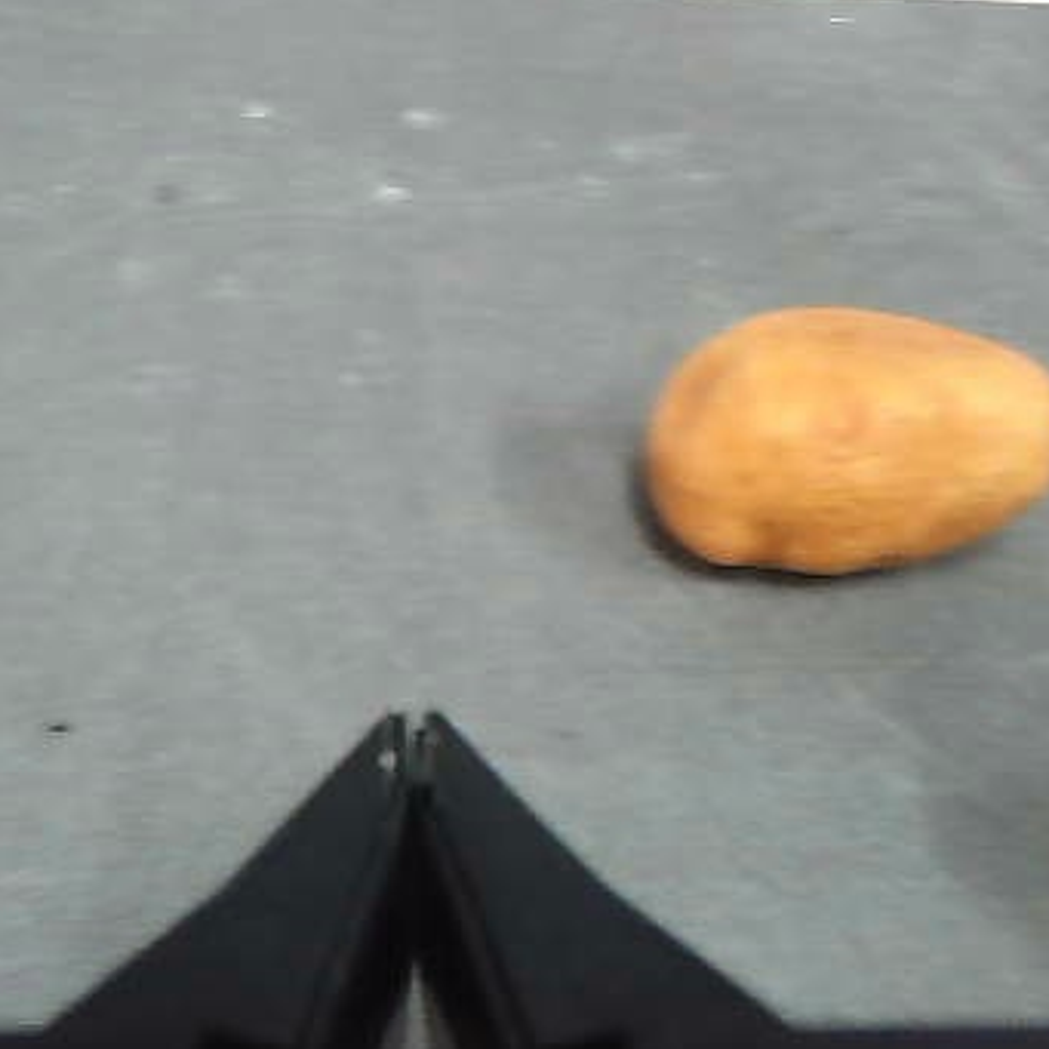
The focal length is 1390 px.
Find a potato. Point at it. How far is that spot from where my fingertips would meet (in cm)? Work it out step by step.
Where the fingertips would meet: at (410, 760), depth ≈ 13.3 cm
Potato: at (829, 438), depth ≈ 29.6 cm
Ahead = object depth − fingertip depth = 29.6 − 13.3 = 16.3 cm
Right of the fingertips ≈ 8.8 cm
Down from the fingertips ≈ -3.5 cm
Total distance = √(ahead² + right² + down²) = √(16.3² + 8.8² + (-3.5)²) = 18.9 cm
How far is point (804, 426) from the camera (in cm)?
29.5
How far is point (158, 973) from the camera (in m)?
0.09
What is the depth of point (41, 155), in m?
0.49
